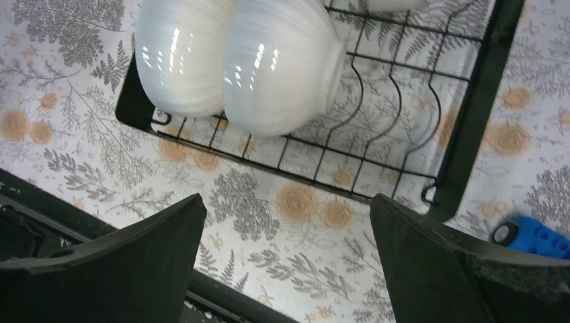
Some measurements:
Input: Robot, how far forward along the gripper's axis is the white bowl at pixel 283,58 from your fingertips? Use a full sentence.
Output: The along-axis distance from the fingertips to the white bowl at pixel 283,58 works out to 83 mm.
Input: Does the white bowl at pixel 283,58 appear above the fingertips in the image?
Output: Yes.
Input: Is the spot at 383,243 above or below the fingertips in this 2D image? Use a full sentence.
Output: The spot at 383,243 appears below the fingertips in the 2D image.
